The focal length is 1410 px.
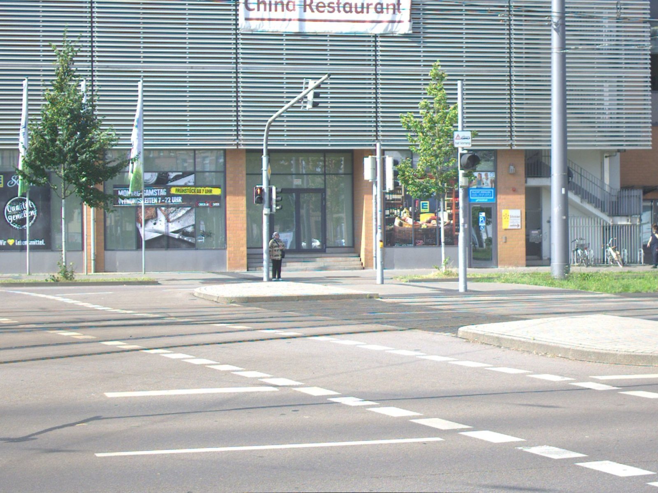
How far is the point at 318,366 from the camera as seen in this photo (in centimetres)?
1407

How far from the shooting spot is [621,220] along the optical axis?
56.8 meters

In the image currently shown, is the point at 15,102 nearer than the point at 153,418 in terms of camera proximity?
No

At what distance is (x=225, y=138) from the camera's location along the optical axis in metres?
53.0

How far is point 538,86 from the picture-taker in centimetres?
5506

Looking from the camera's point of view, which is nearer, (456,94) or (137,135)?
(456,94)

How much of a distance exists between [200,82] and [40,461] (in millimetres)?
44941

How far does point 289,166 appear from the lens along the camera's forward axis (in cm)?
5621

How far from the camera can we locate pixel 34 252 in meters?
52.5

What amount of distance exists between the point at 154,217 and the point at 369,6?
11.5 m

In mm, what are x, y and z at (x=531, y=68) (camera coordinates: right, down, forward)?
(7913, -6911, 54959)

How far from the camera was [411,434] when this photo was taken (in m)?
9.76

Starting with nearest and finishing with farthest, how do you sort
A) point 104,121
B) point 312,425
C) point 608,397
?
point 312,425
point 608,397
point 104,121

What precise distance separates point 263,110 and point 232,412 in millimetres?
42836

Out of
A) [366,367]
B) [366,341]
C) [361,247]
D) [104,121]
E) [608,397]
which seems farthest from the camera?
[361,247]

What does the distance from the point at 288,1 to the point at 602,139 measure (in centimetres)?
1347

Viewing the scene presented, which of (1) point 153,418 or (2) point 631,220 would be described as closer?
(1) point 153,418

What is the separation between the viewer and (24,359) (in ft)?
48.7

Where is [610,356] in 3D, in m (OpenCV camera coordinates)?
(2.95, 1.15, 14.74)

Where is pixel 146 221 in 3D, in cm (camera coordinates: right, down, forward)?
(-690, -95, 5328)

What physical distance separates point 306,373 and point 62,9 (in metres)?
41.3

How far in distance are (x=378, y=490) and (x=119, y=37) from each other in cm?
4619

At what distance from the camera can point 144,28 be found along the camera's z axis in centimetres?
5244
